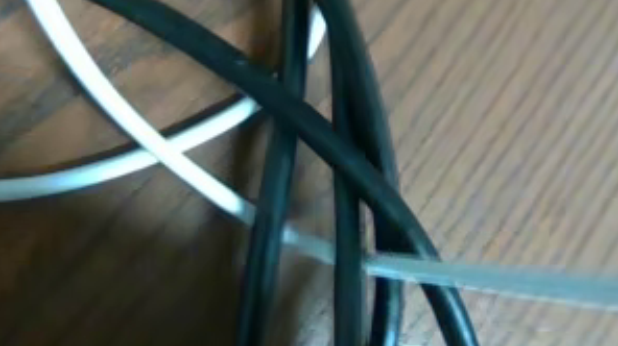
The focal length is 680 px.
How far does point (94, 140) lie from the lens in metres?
0.100

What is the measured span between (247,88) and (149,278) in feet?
0.107

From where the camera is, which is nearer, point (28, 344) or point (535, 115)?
point (28, 344)

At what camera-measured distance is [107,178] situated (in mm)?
99

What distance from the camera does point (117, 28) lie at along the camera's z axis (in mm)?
103

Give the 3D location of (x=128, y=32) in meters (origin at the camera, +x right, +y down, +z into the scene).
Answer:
(-0.028, -0.022, 0.104)

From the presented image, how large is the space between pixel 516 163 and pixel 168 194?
6.9cm

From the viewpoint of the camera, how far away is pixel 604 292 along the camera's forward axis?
0.450ft

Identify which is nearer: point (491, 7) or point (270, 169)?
point (270, 169)

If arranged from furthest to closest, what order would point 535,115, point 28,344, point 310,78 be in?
point 535,115, point 310,78, point 28,344

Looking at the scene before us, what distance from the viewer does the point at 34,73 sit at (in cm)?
9.7

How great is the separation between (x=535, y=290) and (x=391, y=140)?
4.0 cm

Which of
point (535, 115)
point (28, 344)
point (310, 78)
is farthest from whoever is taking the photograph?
point (535, 115)

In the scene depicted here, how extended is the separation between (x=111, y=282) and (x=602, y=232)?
10.0 cm

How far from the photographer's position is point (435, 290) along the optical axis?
0.373 feet

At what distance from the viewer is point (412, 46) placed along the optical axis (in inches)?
4.94

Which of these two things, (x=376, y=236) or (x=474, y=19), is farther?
(x=474, y=19)

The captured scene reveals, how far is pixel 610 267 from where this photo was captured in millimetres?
143

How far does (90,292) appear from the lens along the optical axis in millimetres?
98

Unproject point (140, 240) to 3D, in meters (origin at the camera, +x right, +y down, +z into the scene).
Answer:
(-0.025, 0.010, 0.102)

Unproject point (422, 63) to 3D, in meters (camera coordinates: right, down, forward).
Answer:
(0.021, -0.020, 0.126)

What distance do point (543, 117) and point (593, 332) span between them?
45mm

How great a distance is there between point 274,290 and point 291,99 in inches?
1.22
